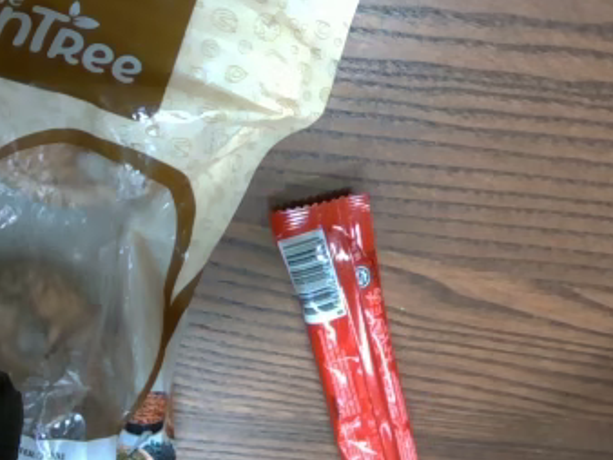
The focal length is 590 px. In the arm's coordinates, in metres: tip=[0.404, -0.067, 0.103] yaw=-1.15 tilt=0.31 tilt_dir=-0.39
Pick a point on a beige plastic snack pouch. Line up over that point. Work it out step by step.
Beige plastic snack pouch: pixel (42, 40)
Going straight down, the gripper lands at: (243, 219)
Gap right in the image ≈ -0.053 m
Gap up in the image ≈ 0.057 m
Image right, in the arm's axes = (cos(yaw), sin(yaw)) = (cos(-1.15), sin(-1.15)) = (0.408, -0.913)
Image up, in the arm's axes = (-sin(yaw), cos(yaw)) = (0.913, 0.408)
Move = gap right * image right + gap up * image up = -0.053 * (0.408, -0.913) + 0.057 * (0.913, 0.408) = (0.030, 0.072) m
New position = tip + move = (0.404, -0.067) + (0.030, 0.072) = (0.434, 0.005) m
Length of the move = sqrt(0.030^2 + 0.072^2) = 0.078 m
Already lined up (within 0.02 m)? 0.078 >= 0.02, so no
